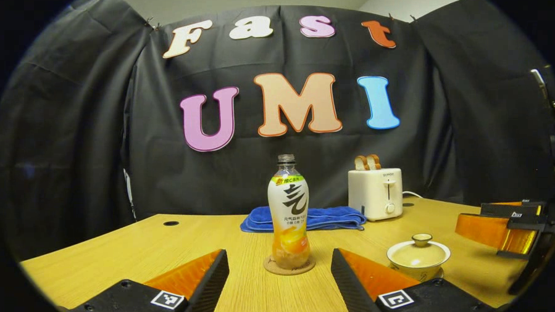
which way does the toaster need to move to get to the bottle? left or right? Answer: left
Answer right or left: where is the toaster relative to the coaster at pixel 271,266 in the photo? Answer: right
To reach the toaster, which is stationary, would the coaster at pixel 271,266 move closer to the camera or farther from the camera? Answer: farther
